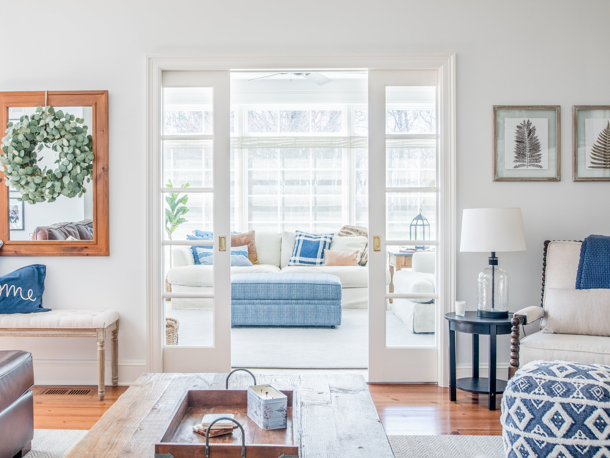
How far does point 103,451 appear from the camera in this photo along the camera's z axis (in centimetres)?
126

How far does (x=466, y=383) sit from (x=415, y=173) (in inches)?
54.8

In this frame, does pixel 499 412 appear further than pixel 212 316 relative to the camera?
No

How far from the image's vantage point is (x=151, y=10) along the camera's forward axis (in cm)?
292

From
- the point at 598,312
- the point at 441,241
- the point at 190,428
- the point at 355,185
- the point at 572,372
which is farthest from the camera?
the point at 355,185

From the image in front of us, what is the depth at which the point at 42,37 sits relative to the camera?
9.64 feet

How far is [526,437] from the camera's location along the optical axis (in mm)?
1692

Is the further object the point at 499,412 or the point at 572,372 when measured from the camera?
the point at 499,412

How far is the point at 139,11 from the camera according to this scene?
2923 mm

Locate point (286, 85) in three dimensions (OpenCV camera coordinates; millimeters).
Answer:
(-256, -1982, 6076)

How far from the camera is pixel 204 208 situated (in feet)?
9.89

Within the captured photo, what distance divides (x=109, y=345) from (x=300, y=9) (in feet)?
8.51

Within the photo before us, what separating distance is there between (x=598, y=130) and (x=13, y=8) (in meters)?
3.99

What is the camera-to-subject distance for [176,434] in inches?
54.2

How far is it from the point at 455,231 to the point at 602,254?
839 mm

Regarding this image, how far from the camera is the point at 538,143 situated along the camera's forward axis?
293 cm

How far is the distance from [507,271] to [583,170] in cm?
83

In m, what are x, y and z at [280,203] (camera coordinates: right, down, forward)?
(-0.37, -0.38, 6.53)

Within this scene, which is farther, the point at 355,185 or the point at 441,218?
the point at 355,185

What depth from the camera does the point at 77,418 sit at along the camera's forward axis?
244 centimetres

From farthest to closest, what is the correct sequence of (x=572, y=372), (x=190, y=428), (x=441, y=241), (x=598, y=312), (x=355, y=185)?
(x=355, y=185)
(x=441, y=241)
(x=598, y=312)
(x=572, y=372)
(x=190, y=428)

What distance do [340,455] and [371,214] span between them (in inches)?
74.9

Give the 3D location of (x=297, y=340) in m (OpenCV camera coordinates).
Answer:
(-0.07, 1.05, 4.12)
